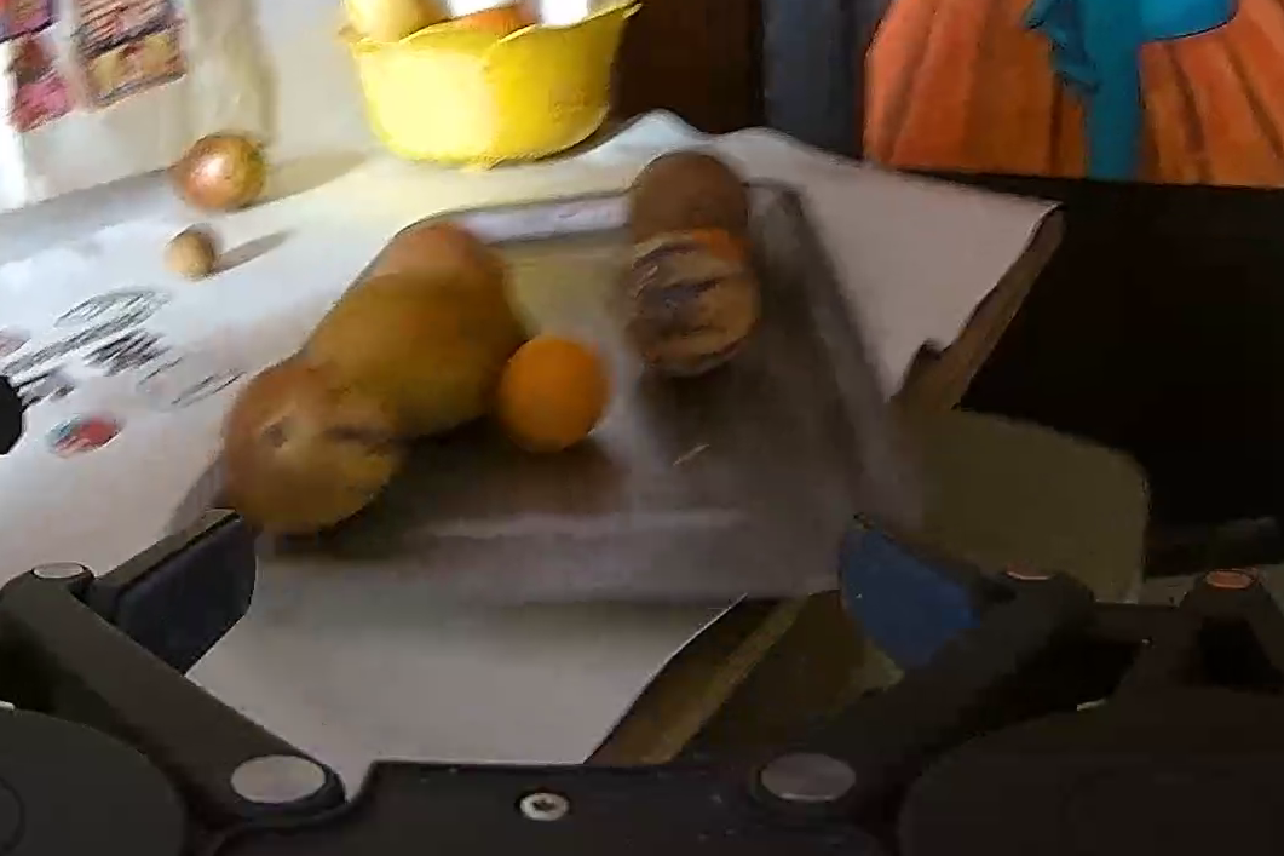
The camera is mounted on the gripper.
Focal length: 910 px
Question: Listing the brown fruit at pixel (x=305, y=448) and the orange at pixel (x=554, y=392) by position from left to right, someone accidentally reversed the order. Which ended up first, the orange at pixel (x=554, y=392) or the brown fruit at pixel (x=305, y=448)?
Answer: the orange

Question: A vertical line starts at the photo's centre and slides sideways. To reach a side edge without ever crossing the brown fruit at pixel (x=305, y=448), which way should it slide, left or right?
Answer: right

